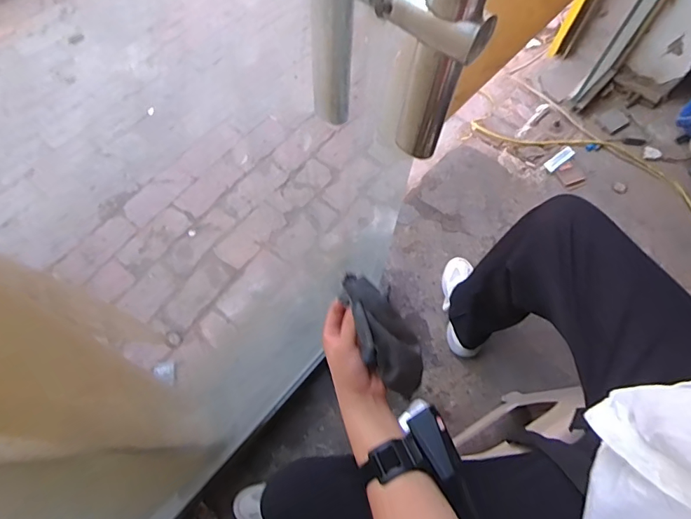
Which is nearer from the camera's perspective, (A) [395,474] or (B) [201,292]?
(A) [395,474]

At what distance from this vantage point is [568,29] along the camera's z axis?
1579mm

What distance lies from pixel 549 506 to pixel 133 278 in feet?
4.167

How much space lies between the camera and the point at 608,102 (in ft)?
4.996

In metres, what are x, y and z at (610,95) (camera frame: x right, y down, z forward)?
(0.910, -0.565, 1.532)

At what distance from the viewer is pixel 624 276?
605 millimetres

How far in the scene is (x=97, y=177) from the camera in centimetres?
147.6

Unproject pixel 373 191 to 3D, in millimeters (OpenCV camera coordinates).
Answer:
(98, -239, 1575)

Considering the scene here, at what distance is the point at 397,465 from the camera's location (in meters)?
0.454

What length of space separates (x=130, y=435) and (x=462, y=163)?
116.9 cm

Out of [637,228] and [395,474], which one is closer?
[395,474]

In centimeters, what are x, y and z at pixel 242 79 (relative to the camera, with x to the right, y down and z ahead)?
(-40.0, -69.5, 172.2)

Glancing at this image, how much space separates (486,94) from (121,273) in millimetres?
1446

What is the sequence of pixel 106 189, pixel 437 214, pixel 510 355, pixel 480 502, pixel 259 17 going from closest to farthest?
pixel 480 502 → pixel 510 355 → pixel 437 214 → pixel 106 189 → pixel 259 17

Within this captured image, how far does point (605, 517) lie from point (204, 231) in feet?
4.274

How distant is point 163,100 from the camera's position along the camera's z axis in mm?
1693

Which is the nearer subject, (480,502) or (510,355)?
(480,502)

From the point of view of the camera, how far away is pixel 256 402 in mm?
924

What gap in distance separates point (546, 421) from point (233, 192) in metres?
1.175

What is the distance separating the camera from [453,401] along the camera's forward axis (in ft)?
3.516

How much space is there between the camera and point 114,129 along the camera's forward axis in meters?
1.603

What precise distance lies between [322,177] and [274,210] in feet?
0.672

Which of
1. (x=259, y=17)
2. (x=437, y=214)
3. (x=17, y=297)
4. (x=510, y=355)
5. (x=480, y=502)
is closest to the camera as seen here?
(x=17, y=297)
